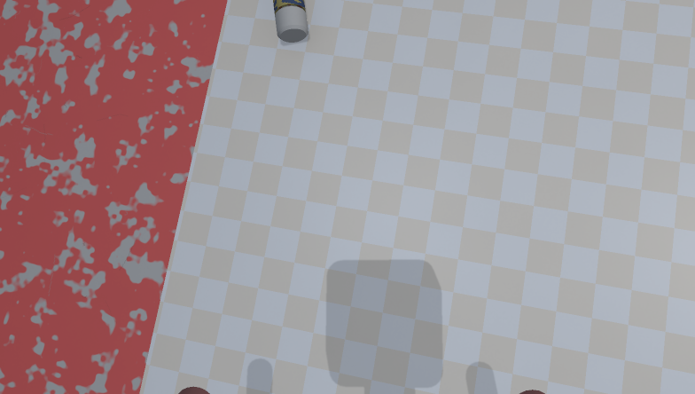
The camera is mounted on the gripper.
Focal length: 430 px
spatial distance point [367, 193] to point [463, 14] (mm)	77
3D dist point [375, 139] to point [635, 87] (mm)	94
sensor-to-point [543, 82] distance (mm)	157
